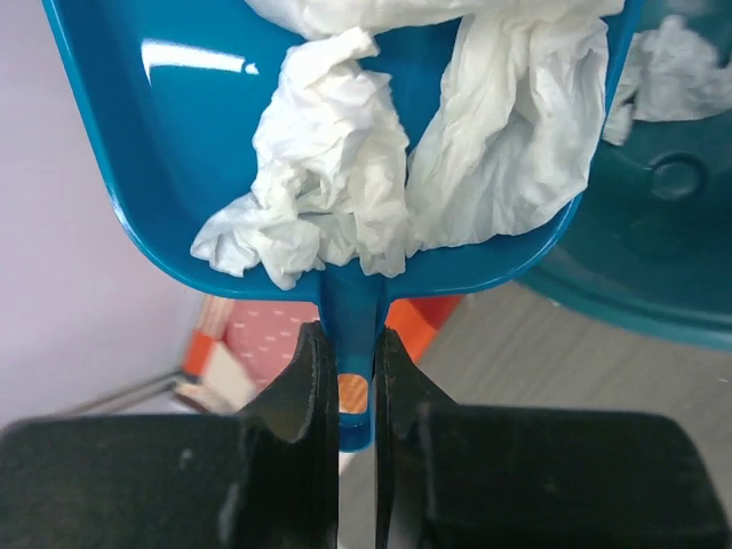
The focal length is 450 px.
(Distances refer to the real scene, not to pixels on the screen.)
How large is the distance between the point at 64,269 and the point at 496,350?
0.487 meters

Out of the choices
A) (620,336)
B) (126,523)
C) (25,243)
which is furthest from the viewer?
(25,243)

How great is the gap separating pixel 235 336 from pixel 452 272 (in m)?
0.588

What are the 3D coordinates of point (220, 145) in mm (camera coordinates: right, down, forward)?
(-41, -36, 124)

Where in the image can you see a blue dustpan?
[172,149]

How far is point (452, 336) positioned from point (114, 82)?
420mm

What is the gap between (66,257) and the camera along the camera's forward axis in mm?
501

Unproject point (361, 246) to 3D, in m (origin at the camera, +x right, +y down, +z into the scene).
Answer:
(-0.001, -0.008, 0.115)

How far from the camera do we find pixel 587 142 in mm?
101

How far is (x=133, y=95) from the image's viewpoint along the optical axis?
0.355 feet

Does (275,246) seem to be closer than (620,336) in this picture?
Yes

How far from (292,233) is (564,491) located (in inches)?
3.58

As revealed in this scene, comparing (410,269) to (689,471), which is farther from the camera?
(410,269)

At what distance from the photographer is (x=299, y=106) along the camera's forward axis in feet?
0.316

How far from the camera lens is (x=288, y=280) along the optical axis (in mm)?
121

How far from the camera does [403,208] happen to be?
4.30 inches

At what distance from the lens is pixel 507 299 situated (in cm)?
43.9

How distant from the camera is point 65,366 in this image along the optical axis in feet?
1.980
